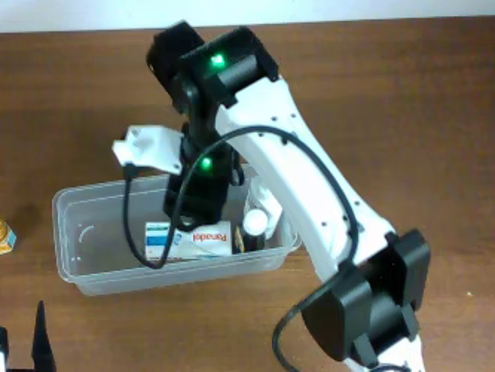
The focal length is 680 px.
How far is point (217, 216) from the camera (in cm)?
75.5
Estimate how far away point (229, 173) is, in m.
0.753
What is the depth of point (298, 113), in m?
0.581
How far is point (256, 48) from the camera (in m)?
0.593
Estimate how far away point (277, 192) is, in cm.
59.8
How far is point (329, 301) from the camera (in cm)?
55.7
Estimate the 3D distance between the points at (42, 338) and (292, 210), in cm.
31.0
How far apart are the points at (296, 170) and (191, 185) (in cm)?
19.2
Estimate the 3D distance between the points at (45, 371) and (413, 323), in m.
0.382
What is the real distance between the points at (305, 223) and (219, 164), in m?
0.163
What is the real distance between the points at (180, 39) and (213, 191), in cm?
16.5
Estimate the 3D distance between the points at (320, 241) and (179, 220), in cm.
25.9
